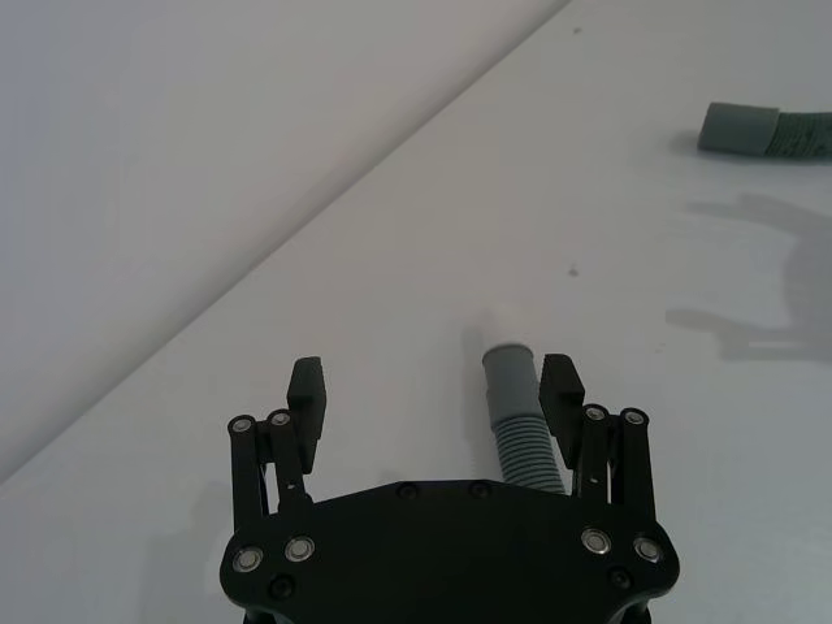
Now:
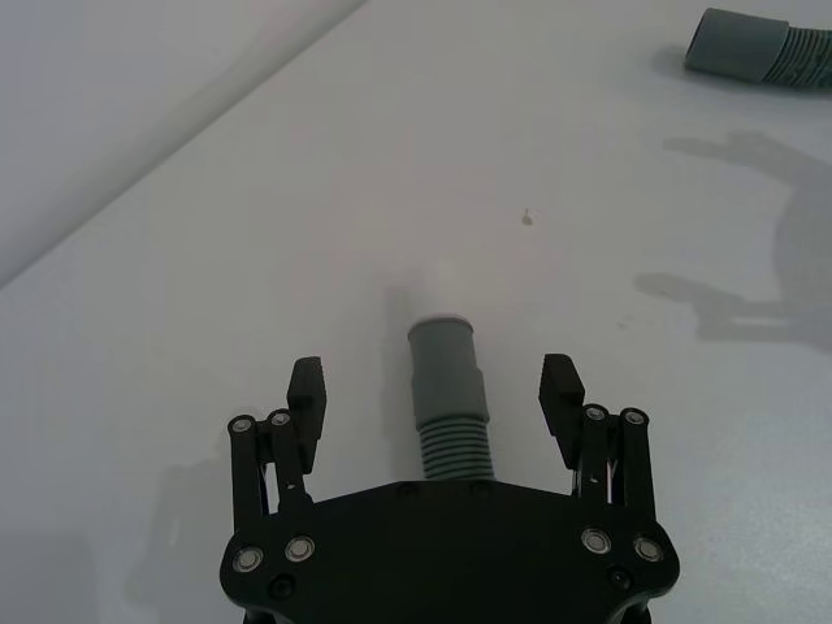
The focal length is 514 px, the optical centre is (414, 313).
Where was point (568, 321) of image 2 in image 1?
[608, 348]
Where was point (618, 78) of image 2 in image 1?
[642, 159]
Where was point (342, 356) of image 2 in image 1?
[431, 378]
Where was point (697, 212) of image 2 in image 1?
[714, 261]
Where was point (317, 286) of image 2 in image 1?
[410, 326]
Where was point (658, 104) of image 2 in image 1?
[677, 177]
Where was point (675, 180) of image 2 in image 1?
[694, 236]
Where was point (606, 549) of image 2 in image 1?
on the gripper
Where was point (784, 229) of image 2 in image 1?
[792, 272]
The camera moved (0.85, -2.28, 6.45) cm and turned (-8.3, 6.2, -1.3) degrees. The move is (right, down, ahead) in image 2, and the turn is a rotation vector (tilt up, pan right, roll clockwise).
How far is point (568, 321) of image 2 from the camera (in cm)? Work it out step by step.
Match in image 1: (608, 348)
Lens distortion: small
Corrected for the turn = (608, 348) rotated by (8.3, -6.2, 1.3) degrees = (547, 277)
Disparity in y = 277 - 321 = -44 px
Pixels from centre = 277 - 313 = -36 px
Depth = (focal length * move down - pixels from centre * move ahead) / disparity = (514 * (-2.28) - (-36) * 6.45) / (-44) = (-1171.92 - (-232.2)) / (-44) = -939.72 / (-44) = 21.4 cm
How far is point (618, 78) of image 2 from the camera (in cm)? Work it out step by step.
Match in image 1: (642, 159)
Lens distortion: small
Corrected for the turn = (642, 159) rotated by (8.3, -6.2, 1.3) degrees = (593, 87)
Disparity in x = 593 - 618 = -25 px
Pixels from centre = 593 - 414 = 179 px
Depth = (focal length * move right - pixels from centre * move ahead) / disparity = (514 * 0.85 - 179 * 6.45) / (-25) = (436.9 - 1154.55) / (-25) = -717.65 / (-25) = 28.7 cm
